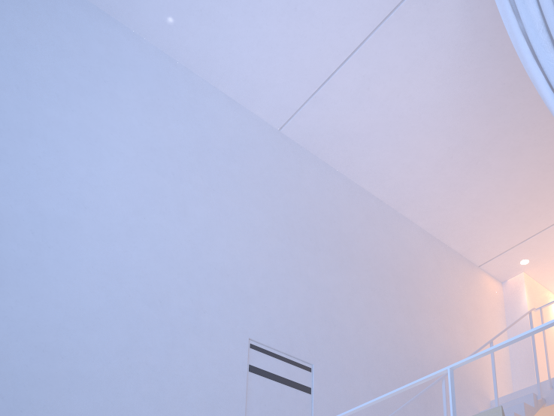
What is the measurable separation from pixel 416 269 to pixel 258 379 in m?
1.56

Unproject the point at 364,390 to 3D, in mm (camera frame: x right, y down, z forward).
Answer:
(436, 858, 3055)

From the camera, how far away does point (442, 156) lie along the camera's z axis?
3.72m

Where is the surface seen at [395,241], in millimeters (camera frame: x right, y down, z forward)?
(703, 185, 3880)

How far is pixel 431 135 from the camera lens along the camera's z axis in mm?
3624

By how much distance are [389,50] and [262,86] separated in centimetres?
62

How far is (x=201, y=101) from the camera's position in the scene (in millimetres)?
3363

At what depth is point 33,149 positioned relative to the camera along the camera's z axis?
2601mm

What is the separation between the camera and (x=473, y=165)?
375 centimetres

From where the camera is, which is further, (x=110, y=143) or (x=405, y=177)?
(x=405, y=177)

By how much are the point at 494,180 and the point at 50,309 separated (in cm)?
261

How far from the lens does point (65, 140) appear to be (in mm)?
2718

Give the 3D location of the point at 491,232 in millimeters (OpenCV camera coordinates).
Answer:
(1358, 134, 4144)

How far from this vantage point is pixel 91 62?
3.03m

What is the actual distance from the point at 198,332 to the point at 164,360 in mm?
226

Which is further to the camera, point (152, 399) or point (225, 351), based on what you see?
point (225, 351)

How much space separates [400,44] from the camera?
3.27 meters

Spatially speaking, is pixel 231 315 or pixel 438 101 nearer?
pixel 231 315

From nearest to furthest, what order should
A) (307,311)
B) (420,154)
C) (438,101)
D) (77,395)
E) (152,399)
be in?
(77,395), (152,399), (307,311), (438,101), (420,154)

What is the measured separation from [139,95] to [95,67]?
0.20 m

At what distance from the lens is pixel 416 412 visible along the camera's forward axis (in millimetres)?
3224

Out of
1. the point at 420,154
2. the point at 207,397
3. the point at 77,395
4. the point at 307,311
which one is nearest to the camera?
the point at 77,395

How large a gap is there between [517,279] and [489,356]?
27.7 inches
